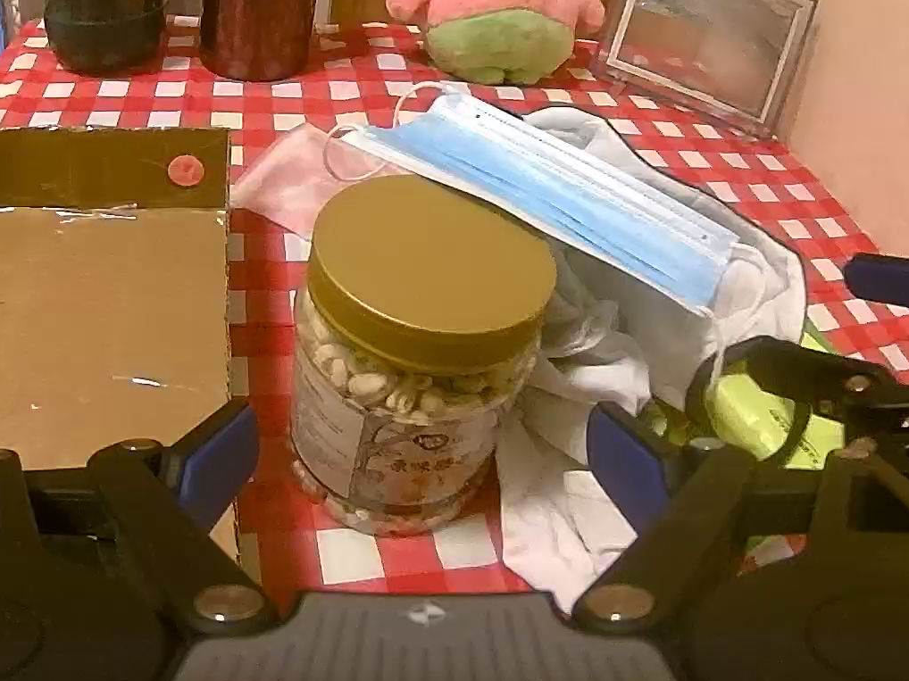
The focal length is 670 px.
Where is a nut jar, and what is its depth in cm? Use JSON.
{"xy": [420, 364], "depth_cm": 22.2}
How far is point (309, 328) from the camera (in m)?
0.25
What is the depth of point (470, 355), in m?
0.22
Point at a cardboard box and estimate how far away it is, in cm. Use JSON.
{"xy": [22, 311], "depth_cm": 34.0}
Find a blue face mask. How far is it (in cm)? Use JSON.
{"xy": [558, 208], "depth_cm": 28.8}
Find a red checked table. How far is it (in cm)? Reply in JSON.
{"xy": [781, 186], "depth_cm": 60.4}
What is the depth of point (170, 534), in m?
0.07
